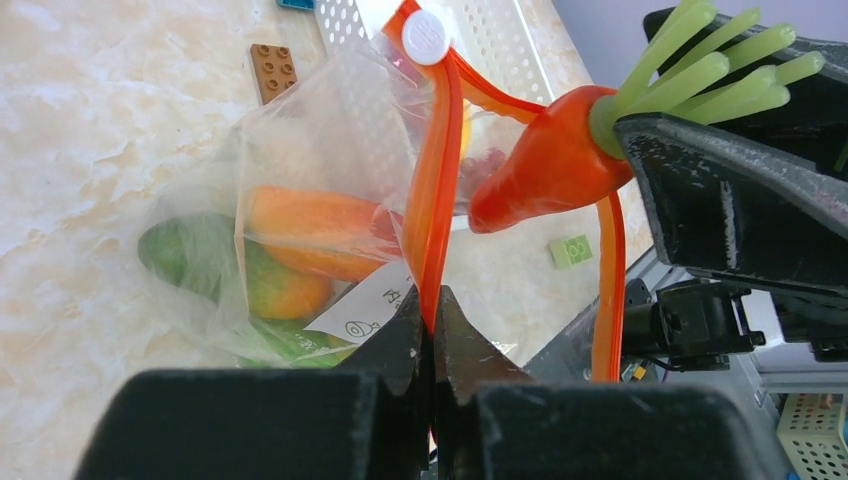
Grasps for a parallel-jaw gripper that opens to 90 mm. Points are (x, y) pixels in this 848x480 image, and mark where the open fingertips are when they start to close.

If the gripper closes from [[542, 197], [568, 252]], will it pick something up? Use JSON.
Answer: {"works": false, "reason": "finger_hits_object"}

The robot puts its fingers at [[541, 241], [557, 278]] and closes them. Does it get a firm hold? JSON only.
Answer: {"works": false, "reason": "misses"}

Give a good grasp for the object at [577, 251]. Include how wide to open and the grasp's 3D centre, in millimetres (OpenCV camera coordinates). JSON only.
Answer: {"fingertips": [[567, 276], [572, 228]], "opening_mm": 68, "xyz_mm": [169, 14, 525]}

